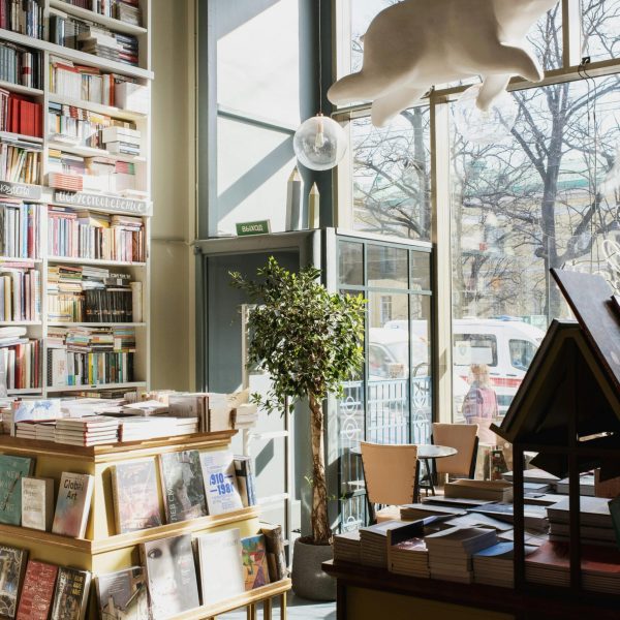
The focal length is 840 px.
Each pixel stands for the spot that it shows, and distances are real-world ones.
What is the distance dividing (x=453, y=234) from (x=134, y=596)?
469 centimetres

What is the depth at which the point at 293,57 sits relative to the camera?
25.3ft

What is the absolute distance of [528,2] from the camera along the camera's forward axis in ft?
6.91

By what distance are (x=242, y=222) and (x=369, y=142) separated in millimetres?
1580

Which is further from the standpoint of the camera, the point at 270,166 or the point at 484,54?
the point at 270,166

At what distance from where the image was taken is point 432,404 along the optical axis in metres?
7.26

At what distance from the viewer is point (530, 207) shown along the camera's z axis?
22.5 feet

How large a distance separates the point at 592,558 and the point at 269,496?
4.41 meters

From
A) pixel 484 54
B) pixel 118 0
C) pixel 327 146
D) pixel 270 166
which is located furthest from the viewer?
pixel 270 166

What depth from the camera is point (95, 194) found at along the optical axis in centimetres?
603

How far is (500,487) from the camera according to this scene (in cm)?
295

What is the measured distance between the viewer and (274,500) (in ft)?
19.9

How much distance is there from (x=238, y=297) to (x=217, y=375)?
68cm

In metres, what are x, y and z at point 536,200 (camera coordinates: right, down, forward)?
(1.84, -0.88, 6.82)

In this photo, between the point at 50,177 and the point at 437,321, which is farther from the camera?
the point at 437,321

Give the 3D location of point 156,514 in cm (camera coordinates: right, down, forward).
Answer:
(-66, 88, 361)

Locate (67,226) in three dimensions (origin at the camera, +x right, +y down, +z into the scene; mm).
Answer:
(-1707, -586, 5934)

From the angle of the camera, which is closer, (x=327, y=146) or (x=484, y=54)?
(x=484, y=54)

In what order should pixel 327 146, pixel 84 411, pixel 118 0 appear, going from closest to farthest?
pixel 84 411, pixel 327 146, pixel 118 0

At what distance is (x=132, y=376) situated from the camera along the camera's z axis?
638 cm

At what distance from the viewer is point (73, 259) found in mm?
5898

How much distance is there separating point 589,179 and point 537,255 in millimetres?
715

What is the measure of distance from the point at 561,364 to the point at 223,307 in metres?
5.06
